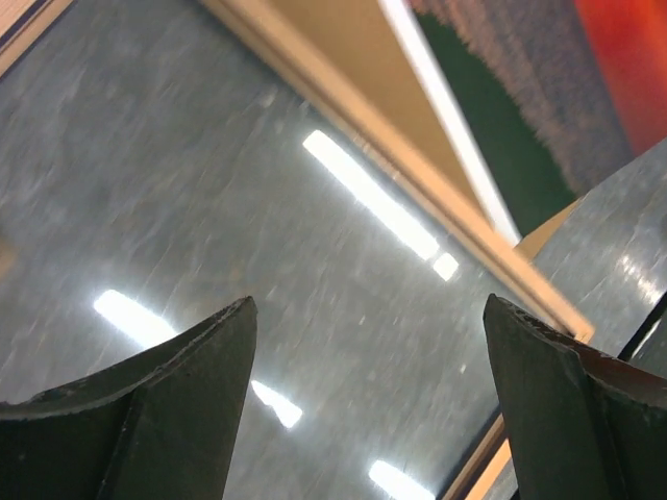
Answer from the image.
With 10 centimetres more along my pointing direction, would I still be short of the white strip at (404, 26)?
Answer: yes
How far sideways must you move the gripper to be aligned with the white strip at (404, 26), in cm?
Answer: right 2.2
